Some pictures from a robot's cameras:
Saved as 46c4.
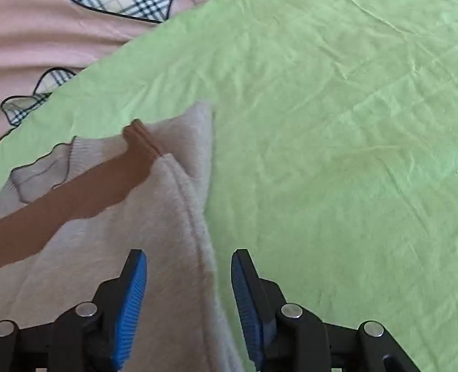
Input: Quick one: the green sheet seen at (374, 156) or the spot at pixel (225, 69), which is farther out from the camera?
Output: the spot at pixel (225, 69)
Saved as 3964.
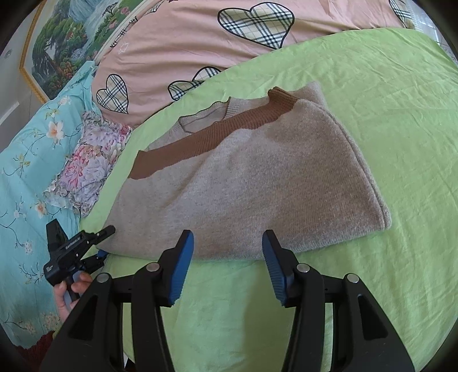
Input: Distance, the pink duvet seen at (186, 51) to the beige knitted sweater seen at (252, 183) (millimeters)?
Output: 492 mm
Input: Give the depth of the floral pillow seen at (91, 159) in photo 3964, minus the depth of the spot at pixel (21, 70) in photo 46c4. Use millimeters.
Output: 157 mm
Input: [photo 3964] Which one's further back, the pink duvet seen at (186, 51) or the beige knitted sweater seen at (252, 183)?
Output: the pink duvet
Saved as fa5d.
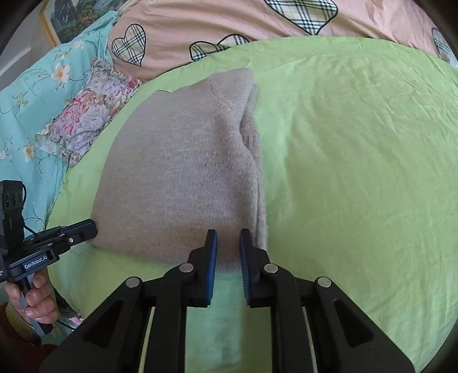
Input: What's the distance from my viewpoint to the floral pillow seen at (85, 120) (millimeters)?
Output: 447 mm
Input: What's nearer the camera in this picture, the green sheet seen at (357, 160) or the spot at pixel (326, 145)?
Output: the green sheet seen at (357, 160)
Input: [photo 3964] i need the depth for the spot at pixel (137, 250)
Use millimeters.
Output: 225 mm
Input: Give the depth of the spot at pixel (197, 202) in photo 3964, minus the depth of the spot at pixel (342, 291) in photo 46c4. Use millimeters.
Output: 77 mm
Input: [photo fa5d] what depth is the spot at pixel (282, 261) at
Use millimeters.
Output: 110 mm
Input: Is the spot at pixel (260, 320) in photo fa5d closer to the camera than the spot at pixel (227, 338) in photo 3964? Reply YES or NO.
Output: YES
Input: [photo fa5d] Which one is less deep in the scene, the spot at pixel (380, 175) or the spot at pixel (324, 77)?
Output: the spot at pixel (380, 175)
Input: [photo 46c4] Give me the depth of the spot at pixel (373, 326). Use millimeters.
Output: 72 mm
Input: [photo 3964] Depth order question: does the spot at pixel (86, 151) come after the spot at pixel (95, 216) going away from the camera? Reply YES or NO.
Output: YES
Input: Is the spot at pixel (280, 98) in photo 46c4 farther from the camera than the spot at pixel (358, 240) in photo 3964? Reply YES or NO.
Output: YES
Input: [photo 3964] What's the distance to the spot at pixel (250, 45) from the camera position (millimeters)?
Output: 381 mm
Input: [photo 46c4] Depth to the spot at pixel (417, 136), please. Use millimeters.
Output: 160 mm
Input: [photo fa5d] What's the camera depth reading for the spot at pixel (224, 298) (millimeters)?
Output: 114 mm
